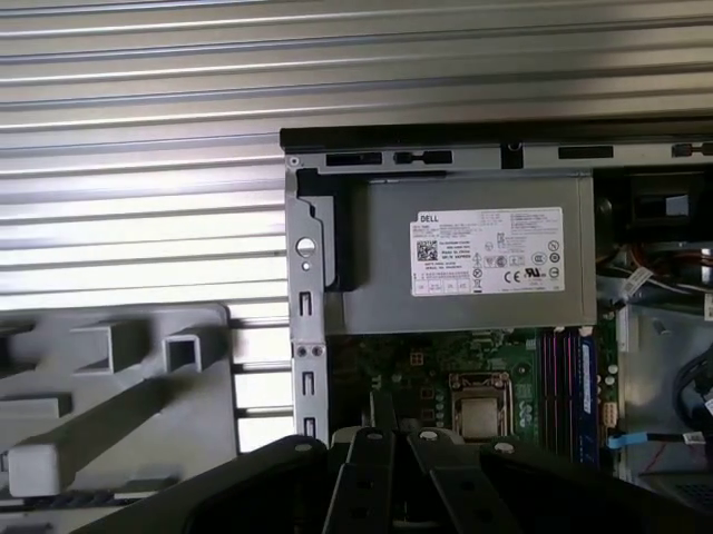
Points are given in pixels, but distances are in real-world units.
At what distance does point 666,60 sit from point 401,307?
340 mm

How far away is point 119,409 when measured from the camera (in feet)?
1.052

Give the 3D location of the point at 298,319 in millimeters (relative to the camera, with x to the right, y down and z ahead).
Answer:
(-28, 23, 209)

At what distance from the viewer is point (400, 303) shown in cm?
22.3

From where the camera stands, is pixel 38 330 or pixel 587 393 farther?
pixel 38 330

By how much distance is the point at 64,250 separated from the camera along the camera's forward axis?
1.258 ft

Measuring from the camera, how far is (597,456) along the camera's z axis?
0.338 meters

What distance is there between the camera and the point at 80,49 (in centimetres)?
37.7

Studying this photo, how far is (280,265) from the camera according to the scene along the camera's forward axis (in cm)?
38.0

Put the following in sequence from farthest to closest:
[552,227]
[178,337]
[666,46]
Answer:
[666,46], [178,337], [552,227]

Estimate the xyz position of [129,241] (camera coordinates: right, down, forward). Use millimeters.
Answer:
(-198, -26, 382)

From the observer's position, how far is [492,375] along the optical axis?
0.365 meters

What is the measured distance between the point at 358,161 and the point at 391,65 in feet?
0.666

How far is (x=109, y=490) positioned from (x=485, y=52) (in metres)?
0.496

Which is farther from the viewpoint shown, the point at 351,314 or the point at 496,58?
the point at 496,58

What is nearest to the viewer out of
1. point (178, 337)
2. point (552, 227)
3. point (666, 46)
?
point (552, 227)

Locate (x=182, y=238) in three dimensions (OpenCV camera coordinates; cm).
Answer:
(-15.2, -2.9, 38.1)

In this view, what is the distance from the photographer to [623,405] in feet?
1.241

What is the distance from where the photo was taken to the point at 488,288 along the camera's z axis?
0.731ft

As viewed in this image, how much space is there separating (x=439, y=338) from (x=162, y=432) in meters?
0.252

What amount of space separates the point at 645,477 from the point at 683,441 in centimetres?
5.3

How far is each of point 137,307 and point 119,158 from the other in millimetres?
131

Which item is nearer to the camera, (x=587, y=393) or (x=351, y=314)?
(x=351, y=314)
